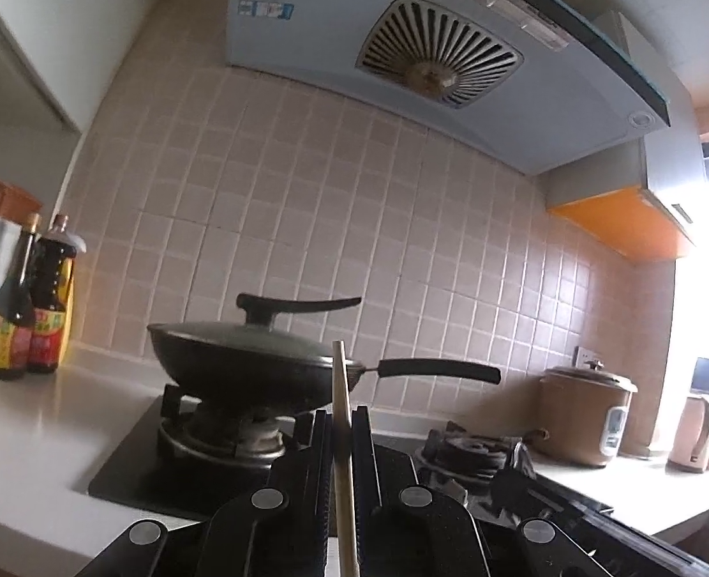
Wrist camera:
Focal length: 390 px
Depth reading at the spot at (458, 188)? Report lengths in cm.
Close to 97.9 centimetres.
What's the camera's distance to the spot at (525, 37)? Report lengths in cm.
58.5 centimetres, roughly.
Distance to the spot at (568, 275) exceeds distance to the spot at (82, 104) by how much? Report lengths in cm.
46.5 centimetres farther.
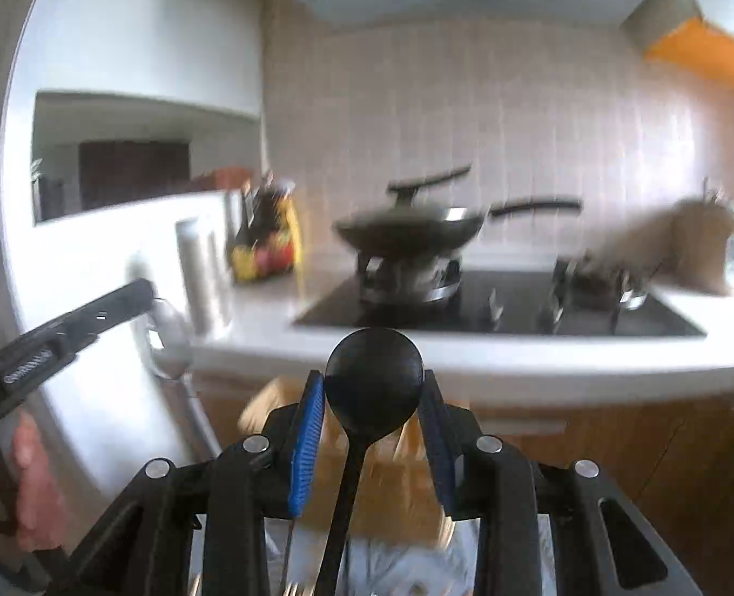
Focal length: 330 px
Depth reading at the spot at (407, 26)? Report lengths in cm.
Close to 73.1 centimetres.
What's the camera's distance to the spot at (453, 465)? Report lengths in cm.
7.0 centimetres, roughly.
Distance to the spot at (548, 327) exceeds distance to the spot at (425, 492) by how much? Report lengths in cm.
23.3 centimetres farther.
